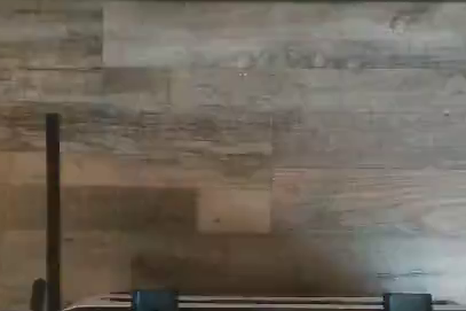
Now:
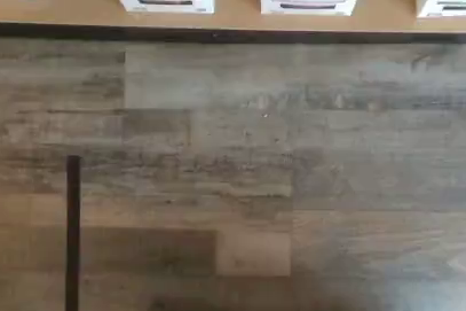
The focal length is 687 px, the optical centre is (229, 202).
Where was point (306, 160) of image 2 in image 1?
[286, 118]
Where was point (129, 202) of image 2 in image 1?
[110, 161]
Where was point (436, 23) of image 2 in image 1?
out of view
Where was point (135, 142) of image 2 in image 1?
[115, 101]
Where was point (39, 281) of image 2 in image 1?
[20, 240]
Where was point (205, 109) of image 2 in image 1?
[185, 67]
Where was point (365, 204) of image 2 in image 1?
[344, 162]
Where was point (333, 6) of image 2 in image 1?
out of view
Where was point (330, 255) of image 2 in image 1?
[309, 212]
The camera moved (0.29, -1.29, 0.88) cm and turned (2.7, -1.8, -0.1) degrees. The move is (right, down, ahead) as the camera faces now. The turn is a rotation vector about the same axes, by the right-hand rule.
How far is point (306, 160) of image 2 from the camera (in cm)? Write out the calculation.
Match in image 1: (286, 118)
Lens distortion: small
Corrected for the turn = (286, 118) rotated by (-2.7, 1.8, 0.1) degrees = (308, 151)
Parallax in y = 151 - 160 = -9 px, too small to triangulate
Depth by eye: about 98.0 cm
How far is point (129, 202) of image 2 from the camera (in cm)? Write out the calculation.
Match in image 1: (110, 161)
Lens distortion: small
Corrected for the turn = (110, 161) rotated by (-2.7, 1.8, 0.1) degrees = (132, 193)
Parallax in y = 193 - 202 = -9 px, too small to triangulate
Depth by eye: about 99.1 cm
